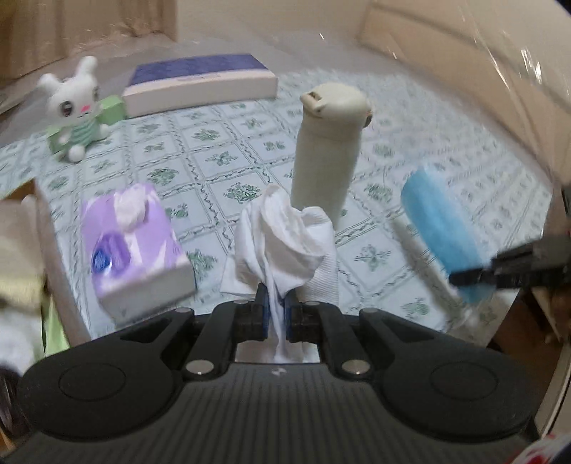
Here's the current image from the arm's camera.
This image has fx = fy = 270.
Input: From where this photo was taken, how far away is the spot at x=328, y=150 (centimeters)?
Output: Approximately 23.7 centimetres
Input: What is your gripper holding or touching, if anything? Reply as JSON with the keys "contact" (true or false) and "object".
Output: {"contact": true, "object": "crumpled white tissue or cloth"}
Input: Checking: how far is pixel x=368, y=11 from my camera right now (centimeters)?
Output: Approximately 128.2 centimetres
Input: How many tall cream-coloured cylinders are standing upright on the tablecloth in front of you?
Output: There is one tall cream-coloured cylinder standing on the tablecloth.
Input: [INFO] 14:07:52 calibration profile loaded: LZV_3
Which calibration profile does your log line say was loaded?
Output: The log line says that calibration profile LZV_3 was loaded.
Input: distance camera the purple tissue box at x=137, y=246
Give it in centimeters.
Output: Approximately 21.3 centimetres
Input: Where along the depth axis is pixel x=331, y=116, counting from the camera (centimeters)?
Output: Approximately 21.1 centimetres
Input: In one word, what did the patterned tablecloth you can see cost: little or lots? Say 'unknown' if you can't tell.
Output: Unknown
